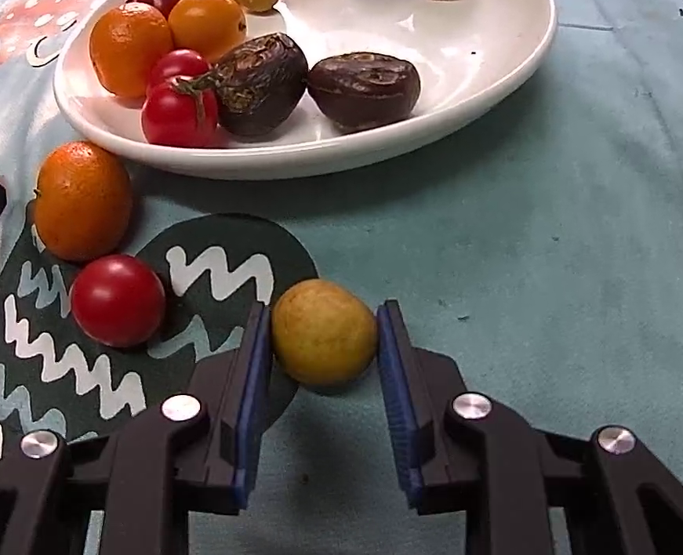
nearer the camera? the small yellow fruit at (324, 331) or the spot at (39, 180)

Between the small yellow fruit at (324, 331) and the spot at (39, 180), the one closer to the camera is the small yellow fruit at (324, 331).

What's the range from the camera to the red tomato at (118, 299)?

Looking through the camera, the red tomato at (118, 299) is about 135 mm away.

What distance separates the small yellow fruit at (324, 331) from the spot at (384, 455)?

In the real scene, the small yellow fruit at (324, 331) and the spot at (384, 455) are separated by 41 mm, point to point.

